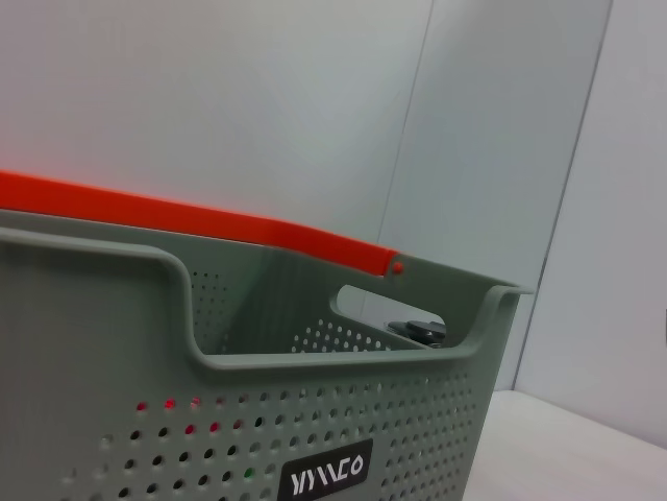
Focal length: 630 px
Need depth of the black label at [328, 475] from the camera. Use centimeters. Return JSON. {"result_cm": 28.4}
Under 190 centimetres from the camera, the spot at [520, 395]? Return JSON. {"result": true}
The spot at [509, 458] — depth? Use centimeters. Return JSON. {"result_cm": 66.9}
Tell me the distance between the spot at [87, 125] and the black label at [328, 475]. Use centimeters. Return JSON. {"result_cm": 29.8}
